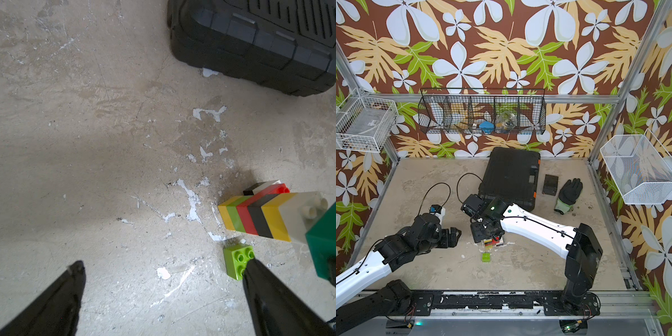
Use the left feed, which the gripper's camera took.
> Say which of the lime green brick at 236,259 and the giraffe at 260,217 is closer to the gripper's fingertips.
the giraffe
